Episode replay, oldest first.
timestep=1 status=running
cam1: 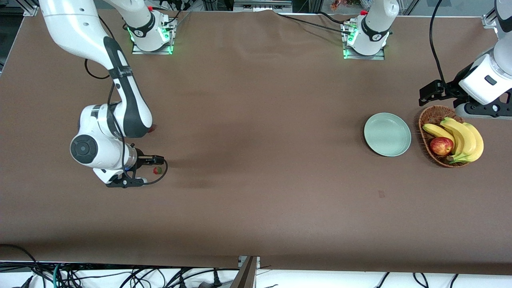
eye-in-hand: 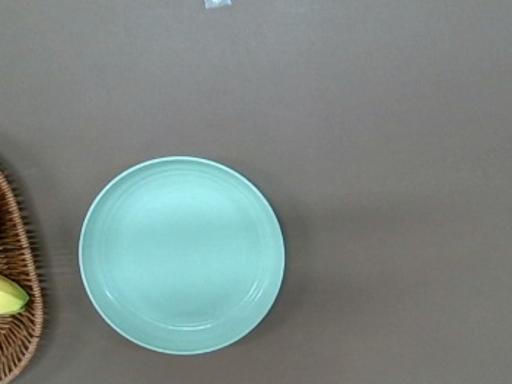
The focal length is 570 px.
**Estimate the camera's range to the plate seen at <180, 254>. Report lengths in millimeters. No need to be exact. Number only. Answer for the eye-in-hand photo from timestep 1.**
560

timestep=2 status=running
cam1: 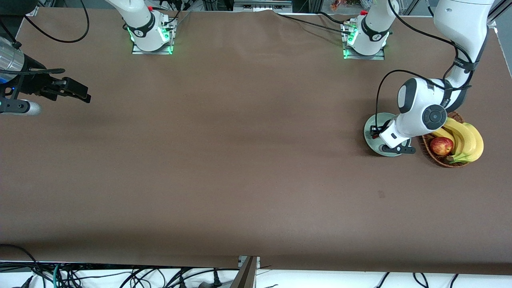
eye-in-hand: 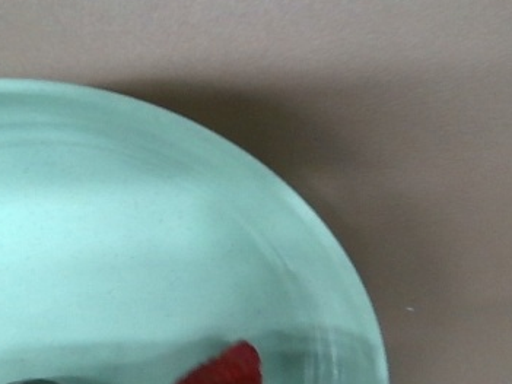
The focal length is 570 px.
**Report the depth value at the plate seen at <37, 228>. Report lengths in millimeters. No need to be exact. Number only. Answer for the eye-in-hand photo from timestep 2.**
163

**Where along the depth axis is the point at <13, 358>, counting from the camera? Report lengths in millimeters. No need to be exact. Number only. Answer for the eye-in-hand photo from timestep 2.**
177

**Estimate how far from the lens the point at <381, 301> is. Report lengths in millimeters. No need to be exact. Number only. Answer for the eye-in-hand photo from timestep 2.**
181

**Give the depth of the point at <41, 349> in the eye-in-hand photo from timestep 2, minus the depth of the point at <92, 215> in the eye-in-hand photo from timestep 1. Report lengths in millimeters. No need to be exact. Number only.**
-358

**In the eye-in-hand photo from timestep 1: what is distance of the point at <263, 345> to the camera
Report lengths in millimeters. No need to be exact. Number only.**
582

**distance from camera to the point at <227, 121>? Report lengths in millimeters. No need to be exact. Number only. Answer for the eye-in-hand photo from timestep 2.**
161

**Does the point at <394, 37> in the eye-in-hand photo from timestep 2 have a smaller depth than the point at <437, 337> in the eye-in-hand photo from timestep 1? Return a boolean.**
true

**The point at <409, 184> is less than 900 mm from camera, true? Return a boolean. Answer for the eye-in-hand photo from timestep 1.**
true

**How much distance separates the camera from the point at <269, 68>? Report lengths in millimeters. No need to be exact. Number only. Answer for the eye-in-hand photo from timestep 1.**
534

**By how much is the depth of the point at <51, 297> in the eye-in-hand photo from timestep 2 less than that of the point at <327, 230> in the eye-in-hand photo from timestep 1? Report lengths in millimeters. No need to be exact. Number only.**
391

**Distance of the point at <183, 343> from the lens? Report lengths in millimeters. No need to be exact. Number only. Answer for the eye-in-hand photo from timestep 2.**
176

